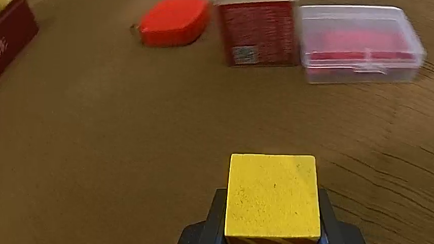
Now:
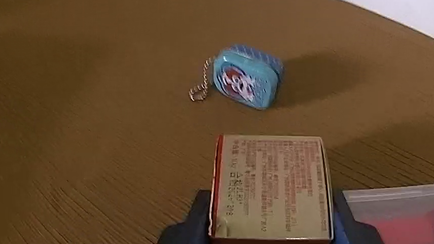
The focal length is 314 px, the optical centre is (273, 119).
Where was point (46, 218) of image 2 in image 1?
[93, 74]
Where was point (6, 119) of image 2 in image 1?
[61, 34]
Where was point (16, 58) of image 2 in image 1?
[67, 3]
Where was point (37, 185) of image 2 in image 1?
[88, 59]
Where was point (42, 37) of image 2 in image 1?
out of view
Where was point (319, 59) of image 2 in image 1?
out of view
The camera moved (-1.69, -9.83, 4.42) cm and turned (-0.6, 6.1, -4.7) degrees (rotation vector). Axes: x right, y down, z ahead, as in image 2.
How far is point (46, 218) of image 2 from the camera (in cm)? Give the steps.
In image 1: (93, 74)
Lens distortion: too large to triangulate
Depth by eye: about 13.2 cm
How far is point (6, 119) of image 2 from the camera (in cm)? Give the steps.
In image 1: (61, 34)
Lens distortion: too large to triangulate
Depth by eye: about 16.8 cm
